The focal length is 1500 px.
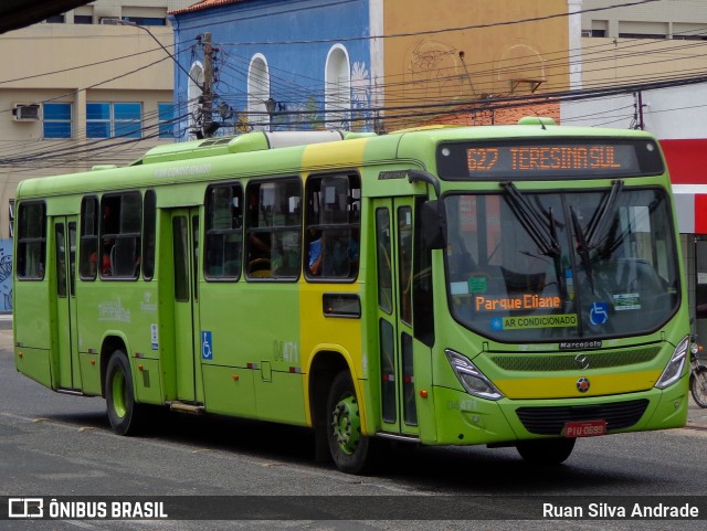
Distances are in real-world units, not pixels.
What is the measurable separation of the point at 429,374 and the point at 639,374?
1672 mm

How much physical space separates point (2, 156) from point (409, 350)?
1967 inches

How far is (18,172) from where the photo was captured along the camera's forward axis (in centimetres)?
5931

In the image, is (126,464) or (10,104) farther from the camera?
(10,104)

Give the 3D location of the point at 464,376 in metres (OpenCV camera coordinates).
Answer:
(0.85, 0.85, 11.47)

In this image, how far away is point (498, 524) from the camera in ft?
33.2

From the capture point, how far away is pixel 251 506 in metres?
11.2

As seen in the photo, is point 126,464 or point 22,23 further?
point 126,464

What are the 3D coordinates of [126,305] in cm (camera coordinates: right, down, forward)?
(-256, 45, 1695)

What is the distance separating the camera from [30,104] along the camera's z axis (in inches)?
2354

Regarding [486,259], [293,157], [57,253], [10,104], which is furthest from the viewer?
[10,104]

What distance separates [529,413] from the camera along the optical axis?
1148cm

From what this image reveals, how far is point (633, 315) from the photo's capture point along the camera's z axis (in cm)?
1195

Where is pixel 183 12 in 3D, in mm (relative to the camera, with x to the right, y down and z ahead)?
(-5181, -7729, 45938)

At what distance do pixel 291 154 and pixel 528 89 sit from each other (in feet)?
90.3

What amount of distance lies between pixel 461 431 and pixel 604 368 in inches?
49.4

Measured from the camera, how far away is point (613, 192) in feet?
39.8

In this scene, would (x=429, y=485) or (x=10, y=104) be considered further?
(x=10, y=104)

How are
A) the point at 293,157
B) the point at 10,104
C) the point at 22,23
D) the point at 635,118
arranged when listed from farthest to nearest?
the point at 10,104, the point at 635,118, the point at 293,157, the point at 22,23

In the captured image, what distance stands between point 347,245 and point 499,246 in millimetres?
1632

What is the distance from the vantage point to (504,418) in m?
11.4

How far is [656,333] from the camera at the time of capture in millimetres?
11992

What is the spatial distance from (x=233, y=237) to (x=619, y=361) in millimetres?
4504
